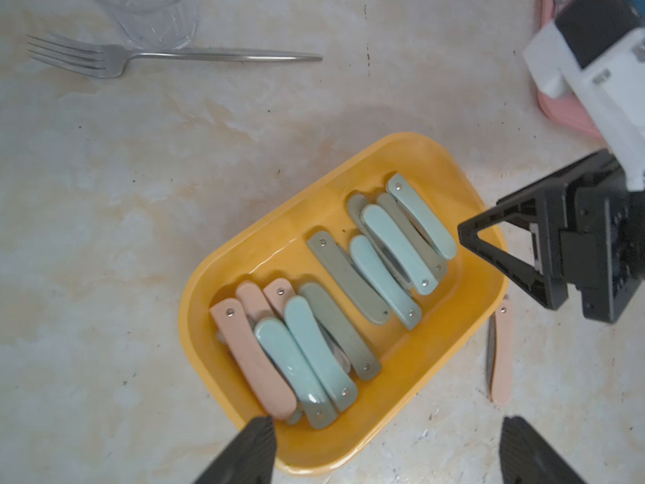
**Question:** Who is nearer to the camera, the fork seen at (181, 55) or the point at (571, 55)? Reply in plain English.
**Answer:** Depth-wise, of the fork seen at (181, 55) and the point at (571, 55), the nearer is the point at (571, 55).

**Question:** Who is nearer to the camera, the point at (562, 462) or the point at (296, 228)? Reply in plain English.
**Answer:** Depth-wise, of the point at (562, 462) and the point at (296, 228), the nearer is the point at (562, 462).

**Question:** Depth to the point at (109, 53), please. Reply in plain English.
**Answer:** Measured from the camera, the point at (109, 53) is 30.4 centimetres away.

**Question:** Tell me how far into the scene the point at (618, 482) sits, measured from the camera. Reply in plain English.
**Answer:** Looking through the camera, the point at (618, 482) is about 32.4 centimetres away.

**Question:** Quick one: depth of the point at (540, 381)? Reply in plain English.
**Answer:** By my estimate, the point at (540, 381) is 32.5 centimetres from the camera.

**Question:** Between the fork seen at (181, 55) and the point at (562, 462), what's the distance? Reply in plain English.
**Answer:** The segment joining the fork seen at (181, 55) and the point at (562, 462) has a length of 36.1 centimetres.

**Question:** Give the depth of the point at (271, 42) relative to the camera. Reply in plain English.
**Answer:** In this image, the depth of the point at (271, 42) is roughly 33.0 centimetres.

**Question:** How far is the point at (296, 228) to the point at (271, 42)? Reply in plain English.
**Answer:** Going straight from the point at (296, 228) to the point at (271, 42) covers 17.4 centimetres.

